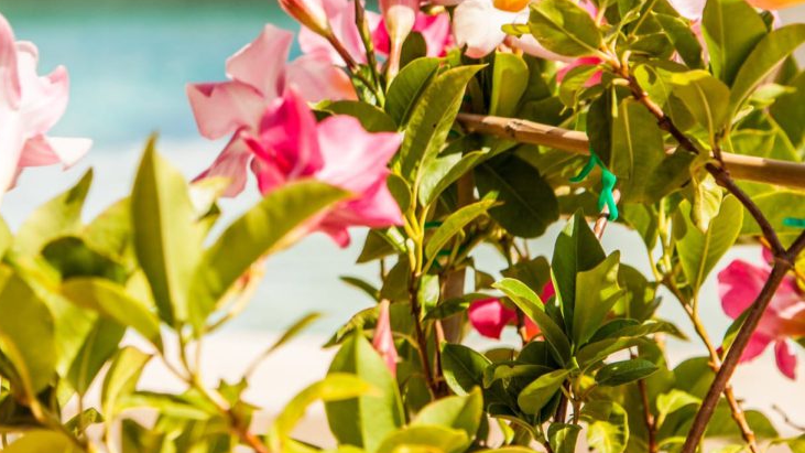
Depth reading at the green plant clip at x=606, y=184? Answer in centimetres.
About 88.4 cm
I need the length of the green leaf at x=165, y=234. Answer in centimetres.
About 6.2 cm
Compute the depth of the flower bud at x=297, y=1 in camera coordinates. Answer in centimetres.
About 87.3 cm
